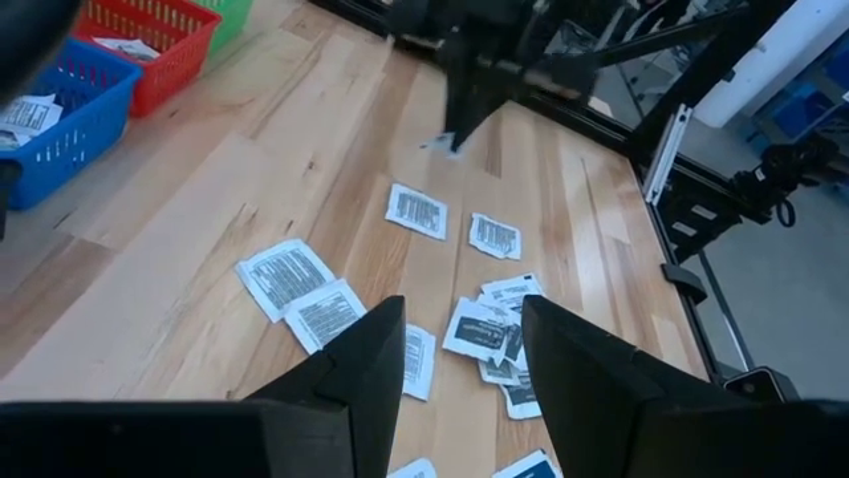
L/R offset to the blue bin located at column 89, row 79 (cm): left 24.3
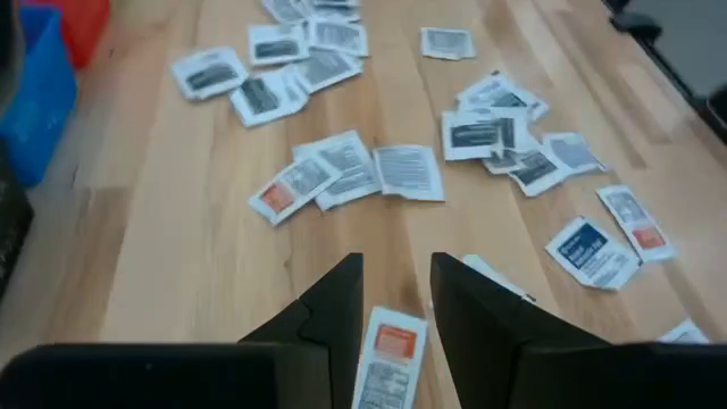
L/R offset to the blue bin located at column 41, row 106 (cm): left 20.7
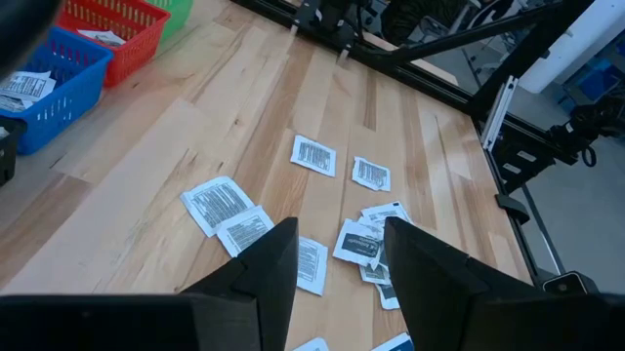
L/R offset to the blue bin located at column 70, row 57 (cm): left 24.1
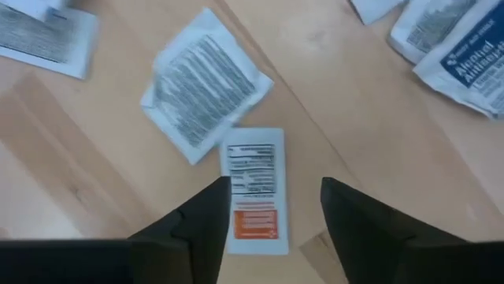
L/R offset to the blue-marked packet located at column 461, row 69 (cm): right 7.7
